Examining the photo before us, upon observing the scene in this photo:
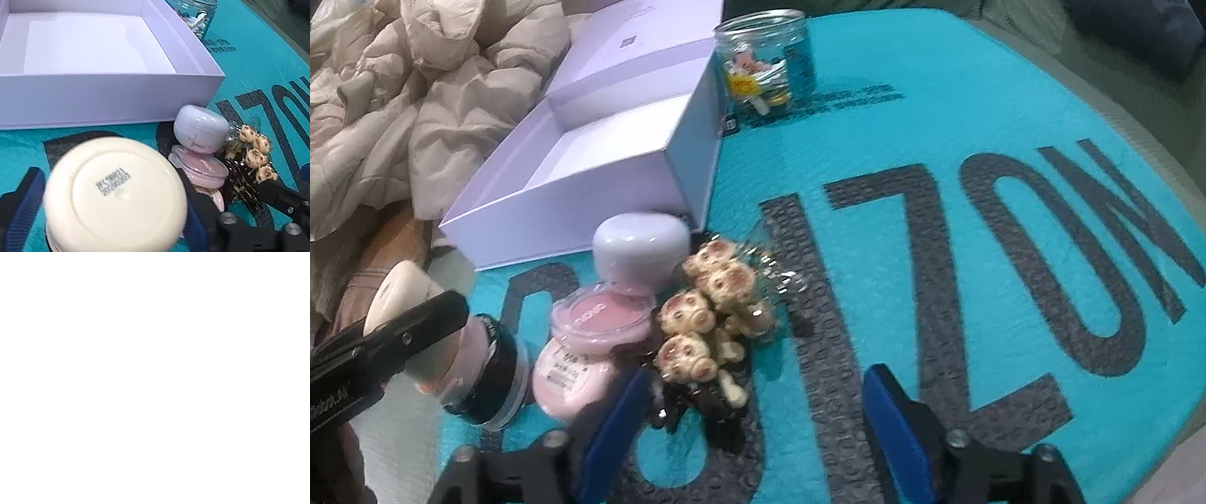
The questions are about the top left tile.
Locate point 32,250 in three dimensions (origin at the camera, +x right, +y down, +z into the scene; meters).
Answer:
(-0.077, 0.087, 0.128)

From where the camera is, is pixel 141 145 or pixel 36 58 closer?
pixel 141 145

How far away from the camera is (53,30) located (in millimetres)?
268

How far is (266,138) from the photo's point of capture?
0.211m

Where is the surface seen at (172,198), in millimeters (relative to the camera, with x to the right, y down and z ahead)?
(7, 27, 85)

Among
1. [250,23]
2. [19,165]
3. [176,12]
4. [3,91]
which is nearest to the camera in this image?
[3,91]

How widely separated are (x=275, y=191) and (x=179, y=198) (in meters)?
0.116

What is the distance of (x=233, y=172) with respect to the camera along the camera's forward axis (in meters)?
0.201

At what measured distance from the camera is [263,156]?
0.199m

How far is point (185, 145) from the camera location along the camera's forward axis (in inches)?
7.98

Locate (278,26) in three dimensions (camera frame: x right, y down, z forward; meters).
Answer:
(0.448, -0.327, 0.694)

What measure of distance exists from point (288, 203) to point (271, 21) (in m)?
0.708

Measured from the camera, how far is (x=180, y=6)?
0.290 m

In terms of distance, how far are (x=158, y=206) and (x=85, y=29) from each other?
0.908 ft

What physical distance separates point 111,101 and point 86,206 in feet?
0.400

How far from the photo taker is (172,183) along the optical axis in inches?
3.49

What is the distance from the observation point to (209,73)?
23.1 centimetres

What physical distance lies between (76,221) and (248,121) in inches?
10.16

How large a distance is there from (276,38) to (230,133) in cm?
41.8

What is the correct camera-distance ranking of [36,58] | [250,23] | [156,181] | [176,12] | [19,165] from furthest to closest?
1. [250,23]
2. [176,12]
3. [36,58]
4. [19,165]
5. [156,181]

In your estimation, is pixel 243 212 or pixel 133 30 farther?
pixel 133 30

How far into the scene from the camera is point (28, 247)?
12.8cm

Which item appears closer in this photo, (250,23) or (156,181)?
(156,181)
